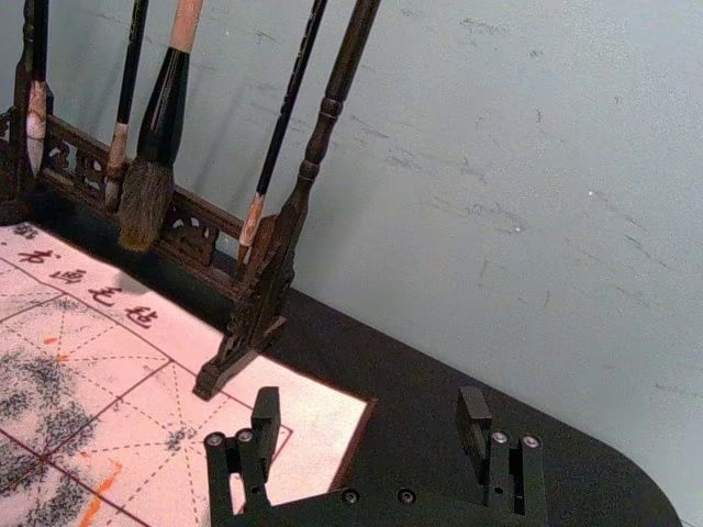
What is the distance between the camera and the point at column 278, row 167? -> 42.2 cm
What is the distance between the camera and the point at column 304, row 269? -> 44.3 cm
What is the distance between the camera and the point at column 307, row 372? -> 34.8 cm
What is the distance between the camera and the point at column 98, row 194? -> 34.6 cm
What is the distance between the camera and the point at column 607, row 336? -> 37.8 cm
